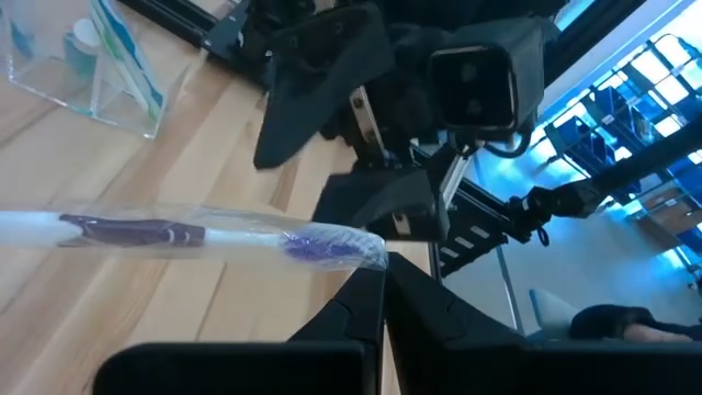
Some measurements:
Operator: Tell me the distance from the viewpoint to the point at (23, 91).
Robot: About 32.6 cm.
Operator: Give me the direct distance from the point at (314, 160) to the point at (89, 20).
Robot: About 29.1 cm.
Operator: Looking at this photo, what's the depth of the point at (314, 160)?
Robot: About 51.5 cm.
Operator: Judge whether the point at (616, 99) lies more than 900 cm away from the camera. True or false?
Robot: False.
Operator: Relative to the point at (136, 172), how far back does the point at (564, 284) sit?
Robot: About 239.1 cm.
